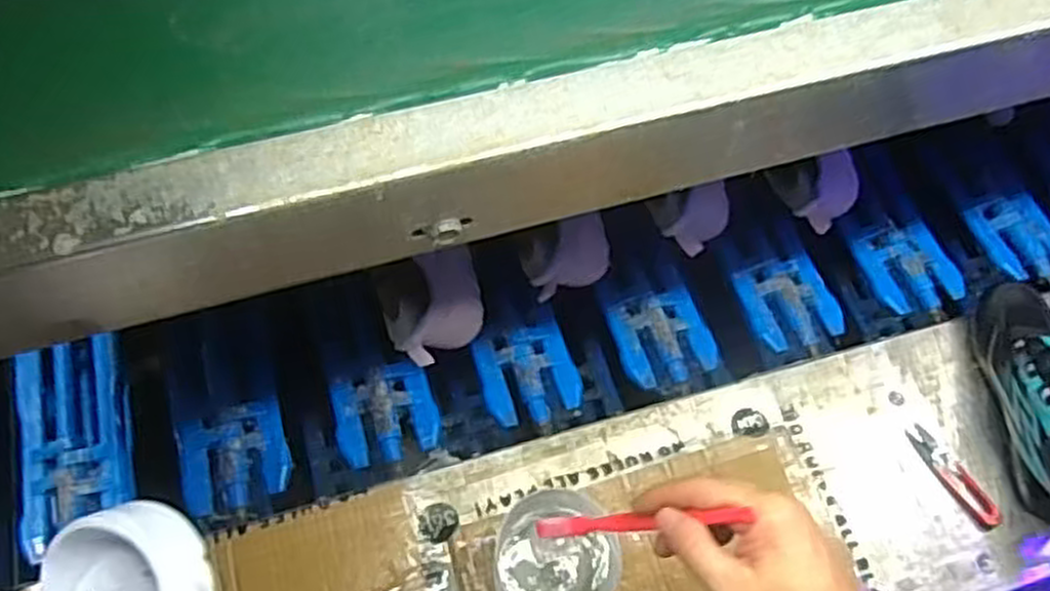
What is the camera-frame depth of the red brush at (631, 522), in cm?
48.9
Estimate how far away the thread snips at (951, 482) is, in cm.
70.5
